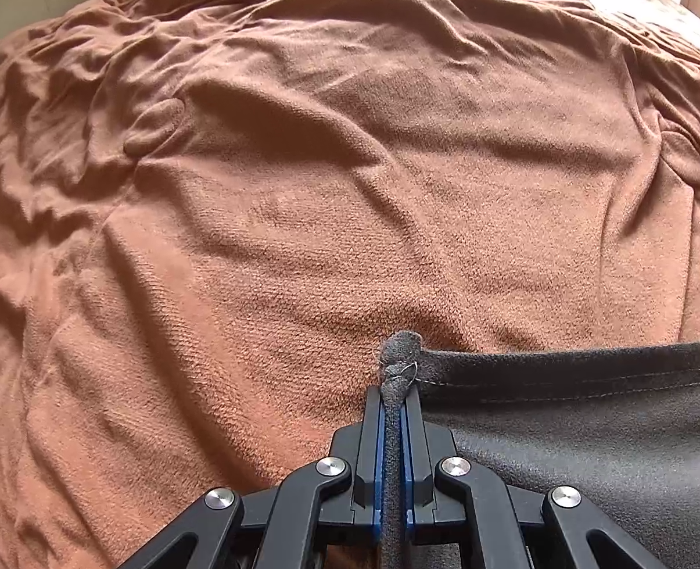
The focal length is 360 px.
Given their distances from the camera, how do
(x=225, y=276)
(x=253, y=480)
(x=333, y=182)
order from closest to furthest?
(x=253, y=480) < (x=225, y=276) < (x=333, y=182)

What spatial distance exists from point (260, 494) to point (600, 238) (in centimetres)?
17.6

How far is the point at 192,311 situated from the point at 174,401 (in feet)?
0.119

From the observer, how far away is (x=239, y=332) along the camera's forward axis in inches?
5.30

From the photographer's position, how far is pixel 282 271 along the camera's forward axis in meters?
0.147

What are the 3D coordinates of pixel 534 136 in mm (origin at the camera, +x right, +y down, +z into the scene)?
(105, -88, 176)

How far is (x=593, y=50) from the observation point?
204 mm

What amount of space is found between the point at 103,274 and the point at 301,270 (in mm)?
115

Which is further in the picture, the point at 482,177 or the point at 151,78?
the point at 151,78

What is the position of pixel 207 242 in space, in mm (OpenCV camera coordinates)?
(-68, -20, 161)

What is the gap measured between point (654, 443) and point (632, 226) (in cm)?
11.4

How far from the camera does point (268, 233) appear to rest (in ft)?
0.522

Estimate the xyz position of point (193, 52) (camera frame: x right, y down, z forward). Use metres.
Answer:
(-0.144, -0.205, 0.247)

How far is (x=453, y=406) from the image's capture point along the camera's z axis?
0.115m

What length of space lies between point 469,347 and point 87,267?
0.667 ft

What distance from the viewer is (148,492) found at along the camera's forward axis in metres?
0.102

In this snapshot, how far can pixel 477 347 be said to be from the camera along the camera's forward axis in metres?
0.122

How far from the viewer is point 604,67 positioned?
0.655 feet

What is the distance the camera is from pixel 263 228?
0.529ft

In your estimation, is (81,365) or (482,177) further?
(482,177)

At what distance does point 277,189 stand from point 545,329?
0.463 feet

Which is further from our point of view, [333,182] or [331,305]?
[333,182]

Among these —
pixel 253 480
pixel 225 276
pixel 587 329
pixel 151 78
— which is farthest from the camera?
pixel 151 78
